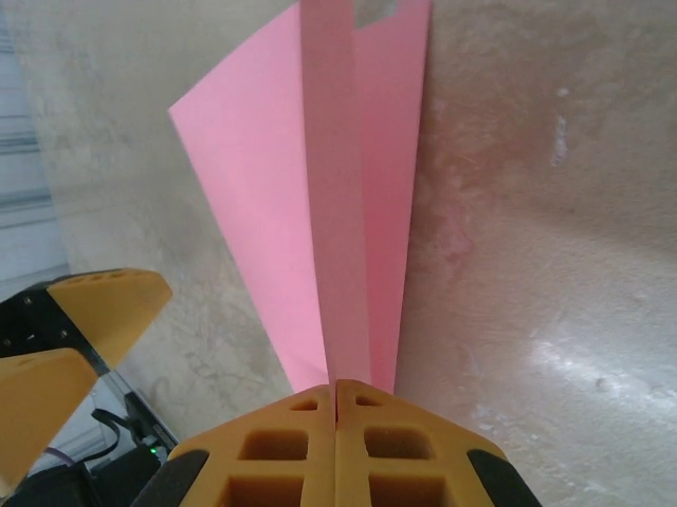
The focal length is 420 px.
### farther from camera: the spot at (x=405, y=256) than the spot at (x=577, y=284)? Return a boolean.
True

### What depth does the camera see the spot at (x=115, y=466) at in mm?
413

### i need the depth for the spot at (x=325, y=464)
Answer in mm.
60

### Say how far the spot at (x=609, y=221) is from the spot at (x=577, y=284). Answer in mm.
20

